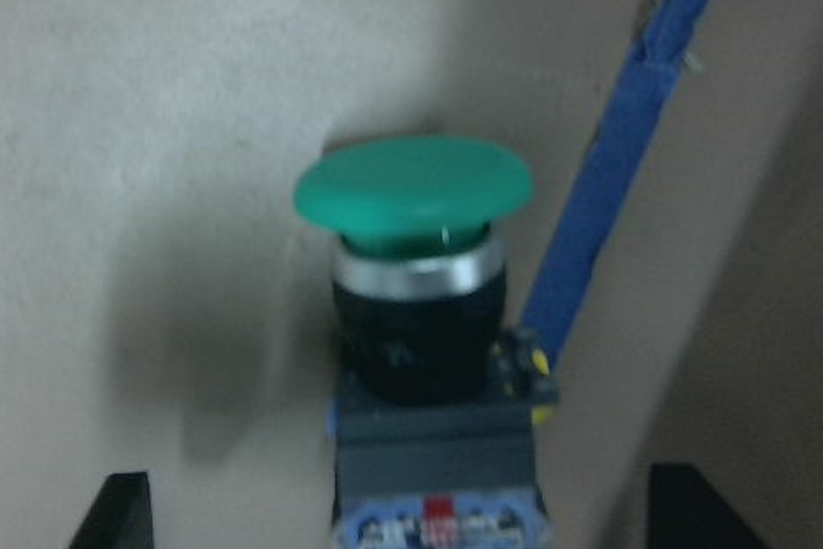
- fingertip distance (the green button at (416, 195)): 2.7 in
